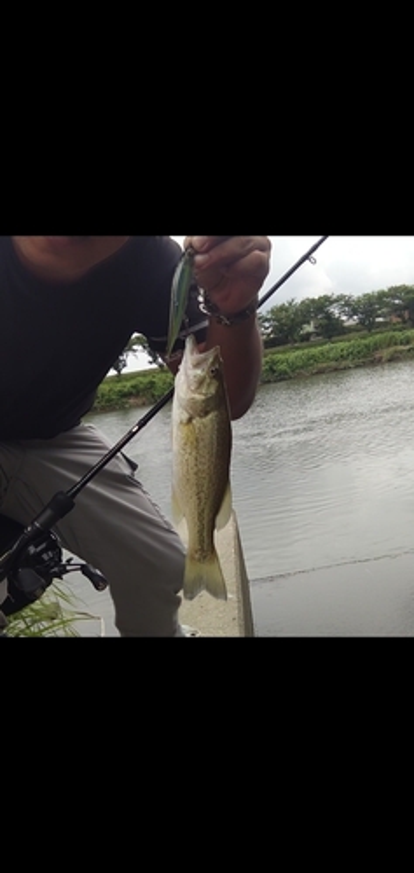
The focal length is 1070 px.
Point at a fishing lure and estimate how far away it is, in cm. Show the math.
Position in the image: (179, 295)
Edges: (168, 357), (189, 247)
Apparent span = √((189 - 168)² + (357 - 247)²) = 112 px
Physical span ≈ 11.5 cm
Distance = focal length × physical span / apparent span = 1070 × 11.5 / 112 = 109.9 cm
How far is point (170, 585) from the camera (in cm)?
160.1
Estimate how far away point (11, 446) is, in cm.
154.3
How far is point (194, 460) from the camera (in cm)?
115.5
